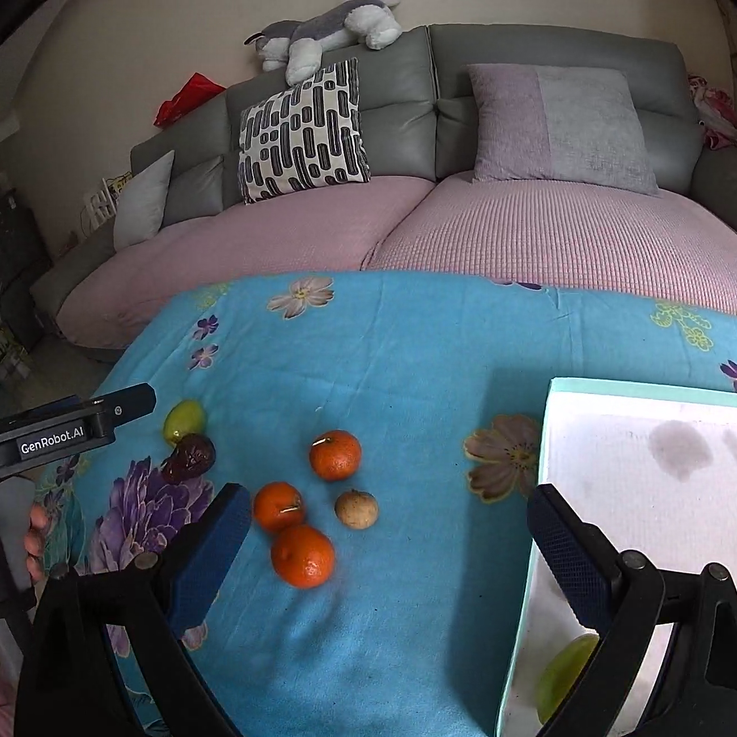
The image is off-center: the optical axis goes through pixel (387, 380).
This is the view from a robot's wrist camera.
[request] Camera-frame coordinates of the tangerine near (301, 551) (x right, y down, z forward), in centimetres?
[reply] (-4.8, 9.1, 17.8)
